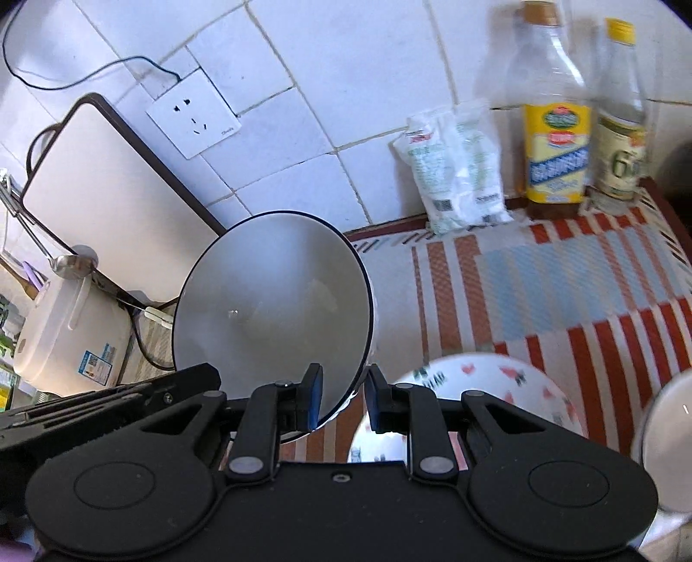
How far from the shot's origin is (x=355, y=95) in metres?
0.285

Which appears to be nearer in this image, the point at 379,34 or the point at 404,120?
the point at 379,34

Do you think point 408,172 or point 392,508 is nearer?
point 392,508

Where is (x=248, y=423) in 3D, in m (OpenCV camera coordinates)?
(-0.022, 0.030, 0.072)

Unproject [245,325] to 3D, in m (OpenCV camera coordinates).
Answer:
(-0.053, 0.015, 0.174)

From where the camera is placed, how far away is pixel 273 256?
163 mm

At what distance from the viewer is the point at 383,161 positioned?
0.358 m

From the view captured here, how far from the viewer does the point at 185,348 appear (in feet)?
0.538

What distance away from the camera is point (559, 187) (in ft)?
0.929

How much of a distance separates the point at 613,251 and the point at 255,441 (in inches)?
16.09

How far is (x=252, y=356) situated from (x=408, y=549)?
0.146 metres

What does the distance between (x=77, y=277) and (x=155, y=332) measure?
19.1 centimetres

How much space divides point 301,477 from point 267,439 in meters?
0.014

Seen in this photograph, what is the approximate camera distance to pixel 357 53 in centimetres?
24.4

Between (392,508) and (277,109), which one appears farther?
(277,109)

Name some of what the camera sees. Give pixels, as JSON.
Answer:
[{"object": "patterned bowl", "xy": [488, 384]}]

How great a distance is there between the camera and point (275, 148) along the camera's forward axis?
0.345m

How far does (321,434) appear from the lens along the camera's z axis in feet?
1.052
